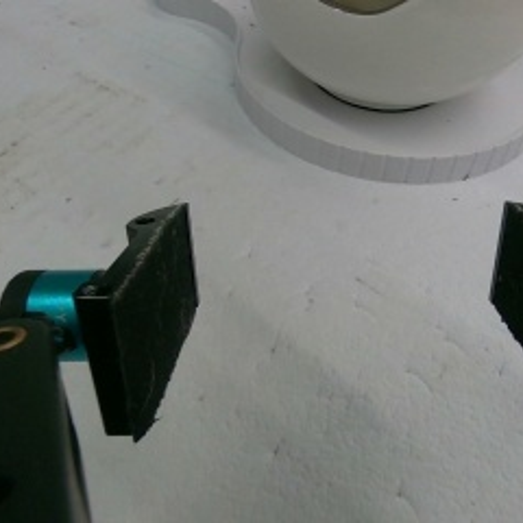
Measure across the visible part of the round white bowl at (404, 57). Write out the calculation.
Real size: about 9.7 cm
Edges: (282, 54), (521, 54)
Size in pixels = 521 - 282 = 239 px
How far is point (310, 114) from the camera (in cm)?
21.9
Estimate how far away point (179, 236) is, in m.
0.10
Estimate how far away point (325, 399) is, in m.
0.15
